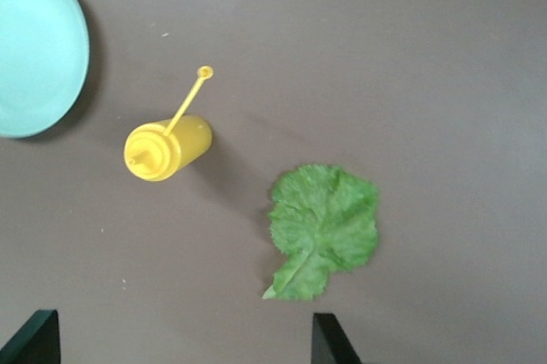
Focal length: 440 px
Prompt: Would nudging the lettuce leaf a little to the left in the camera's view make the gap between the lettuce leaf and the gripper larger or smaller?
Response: smaller

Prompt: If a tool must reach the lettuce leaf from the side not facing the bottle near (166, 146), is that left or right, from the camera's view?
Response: right

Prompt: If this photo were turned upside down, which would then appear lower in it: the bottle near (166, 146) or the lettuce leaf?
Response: the bottle

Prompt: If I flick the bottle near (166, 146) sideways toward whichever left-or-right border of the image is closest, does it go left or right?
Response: left

